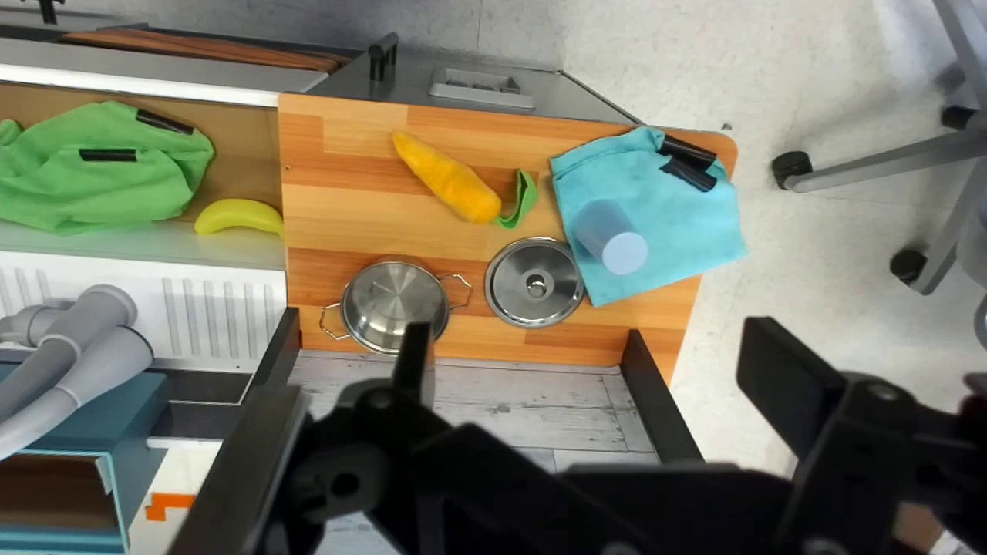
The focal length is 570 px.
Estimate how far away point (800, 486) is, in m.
0.080
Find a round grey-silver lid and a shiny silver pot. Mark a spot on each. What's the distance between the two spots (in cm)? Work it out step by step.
Round grey-silver lid: at (534, 283), depth ≈ 53.8 cm
Shiny silver pot: at (394, 300), depth ≈ 54.1 cm
Gap in the image plane ≈ 13.5 cm
Depth gap = 54.1 - 53.8 = 0.3 cm
Straight-line distance = √(gap in the image plane² + depth gap²) = √(13.5² + 0.3²) = 13.5 cm
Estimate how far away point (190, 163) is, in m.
0.557
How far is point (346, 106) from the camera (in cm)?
46.5
